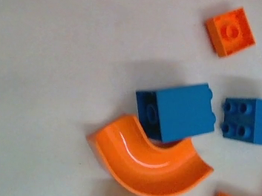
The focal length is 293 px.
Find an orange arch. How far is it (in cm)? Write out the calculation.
Position in the image: (145, 163)
Edges: (120, 116), (178, 194)
Span in pixels = √((178 - 120)² + (194 - 116)²) = 97 px
True span ≈ 6.3 cm
Depth = focal length × true span / span in pixels = 293 × 6.3 / 97 = 19.0 cm
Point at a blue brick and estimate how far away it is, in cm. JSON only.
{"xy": [175, 111], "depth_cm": 17.7}
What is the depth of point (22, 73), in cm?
17.8
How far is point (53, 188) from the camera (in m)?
0.178
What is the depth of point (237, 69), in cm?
23.6
